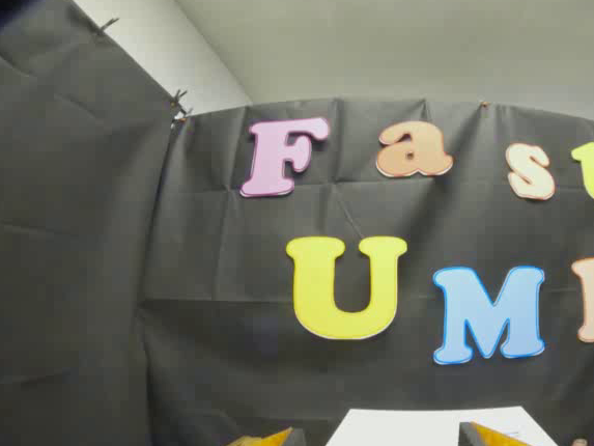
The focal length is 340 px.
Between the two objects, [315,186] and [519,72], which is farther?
[519,72]

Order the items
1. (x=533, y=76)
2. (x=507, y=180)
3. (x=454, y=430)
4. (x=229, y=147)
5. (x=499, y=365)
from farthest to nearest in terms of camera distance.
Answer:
(x=533, y=76), (x=229, y=147), (x=507, y=180), (x=499, y=365), (x=454, y=430)

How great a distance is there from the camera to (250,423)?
83.3cm

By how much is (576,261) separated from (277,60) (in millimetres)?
2814

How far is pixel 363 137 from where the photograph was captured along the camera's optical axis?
3.940 feet

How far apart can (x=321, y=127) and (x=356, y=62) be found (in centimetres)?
170.9

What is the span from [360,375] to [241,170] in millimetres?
889

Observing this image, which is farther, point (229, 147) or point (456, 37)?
point (456, 37)

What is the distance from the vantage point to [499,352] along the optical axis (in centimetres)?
77.8

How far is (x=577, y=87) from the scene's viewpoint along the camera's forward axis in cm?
178.7

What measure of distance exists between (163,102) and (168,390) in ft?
4.14

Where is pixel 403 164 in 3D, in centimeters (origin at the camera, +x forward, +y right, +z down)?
(111.0, 36.1, -24.3)

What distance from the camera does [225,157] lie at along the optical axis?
4.037 feet

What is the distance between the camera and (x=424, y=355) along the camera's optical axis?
2.710ft

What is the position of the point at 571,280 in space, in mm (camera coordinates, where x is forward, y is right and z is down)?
(796, 889, 178)

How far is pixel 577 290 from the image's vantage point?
2.545ft

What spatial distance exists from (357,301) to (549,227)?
0.73 meters

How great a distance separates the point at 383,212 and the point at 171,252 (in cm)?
71.7

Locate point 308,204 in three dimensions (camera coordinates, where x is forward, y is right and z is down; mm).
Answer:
(1106, 36, -69)

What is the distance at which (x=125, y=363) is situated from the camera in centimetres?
85.8

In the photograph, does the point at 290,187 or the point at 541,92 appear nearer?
the point at 290,187

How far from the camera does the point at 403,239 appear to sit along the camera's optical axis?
3.245 ft

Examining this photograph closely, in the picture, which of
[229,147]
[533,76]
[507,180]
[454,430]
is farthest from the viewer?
[533,76]
